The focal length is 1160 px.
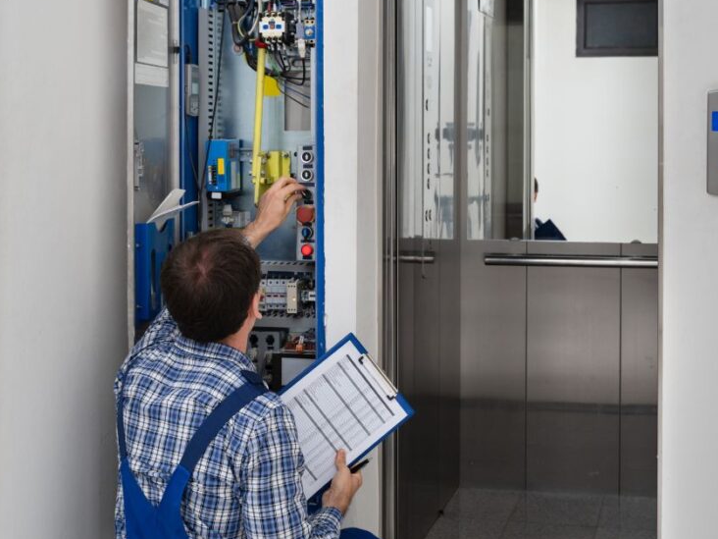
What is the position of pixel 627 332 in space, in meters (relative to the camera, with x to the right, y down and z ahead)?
(1.23, 0.29, 5.26)

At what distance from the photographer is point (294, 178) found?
3.45 metres

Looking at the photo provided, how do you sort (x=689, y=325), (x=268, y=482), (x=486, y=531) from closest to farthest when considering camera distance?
(x=268, y=482), (x=689, y=325), (x=486, y=531)

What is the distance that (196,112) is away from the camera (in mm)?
3484

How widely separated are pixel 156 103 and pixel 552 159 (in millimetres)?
2377

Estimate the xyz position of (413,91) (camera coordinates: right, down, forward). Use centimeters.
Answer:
(20, -64, 420)

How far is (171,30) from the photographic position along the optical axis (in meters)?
3.42

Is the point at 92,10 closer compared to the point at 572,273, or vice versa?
the point at 92,10

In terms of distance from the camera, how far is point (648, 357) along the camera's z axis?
5.24 m

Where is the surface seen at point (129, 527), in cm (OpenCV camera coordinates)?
(-51, 57, 260)

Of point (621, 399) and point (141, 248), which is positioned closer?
point (141, 248)

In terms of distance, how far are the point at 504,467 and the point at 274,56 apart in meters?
2.73

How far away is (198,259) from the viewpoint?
2648 mm

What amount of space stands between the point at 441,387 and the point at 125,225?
1.90 m

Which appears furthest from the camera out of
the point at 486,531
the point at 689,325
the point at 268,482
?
the point at 486,531

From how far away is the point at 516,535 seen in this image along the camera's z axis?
15.8 feet

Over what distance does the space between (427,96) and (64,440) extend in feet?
6.70

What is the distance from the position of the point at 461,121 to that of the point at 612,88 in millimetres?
791

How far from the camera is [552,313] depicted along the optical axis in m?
5.34

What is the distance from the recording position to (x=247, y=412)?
8.14 feet

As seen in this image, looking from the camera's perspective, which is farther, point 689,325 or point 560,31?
point 560,31

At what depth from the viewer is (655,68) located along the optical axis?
5.18 meters

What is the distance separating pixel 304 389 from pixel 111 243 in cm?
76
